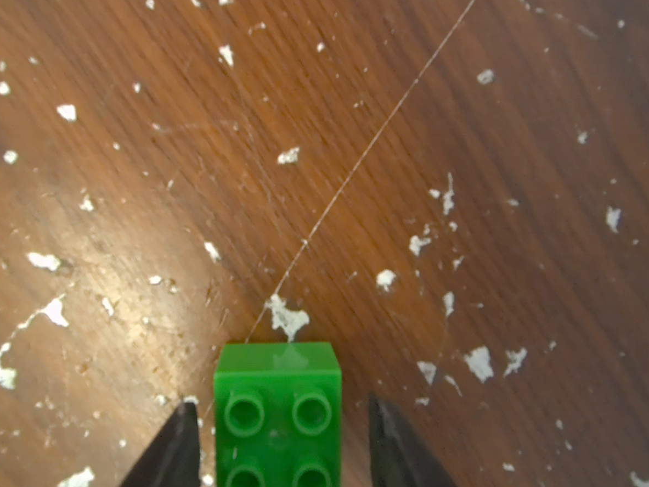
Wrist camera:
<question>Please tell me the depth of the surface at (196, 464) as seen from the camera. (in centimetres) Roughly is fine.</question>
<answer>9 centimetres</answer>
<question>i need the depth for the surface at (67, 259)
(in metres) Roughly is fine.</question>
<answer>0.10 metres</answer>
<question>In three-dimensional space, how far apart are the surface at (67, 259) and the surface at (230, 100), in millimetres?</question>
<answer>64 millimetres</answer>
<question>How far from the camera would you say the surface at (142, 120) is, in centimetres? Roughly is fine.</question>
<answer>10 centimetres</answer>
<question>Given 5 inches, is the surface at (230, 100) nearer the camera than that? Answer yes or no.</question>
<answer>yes</answer>
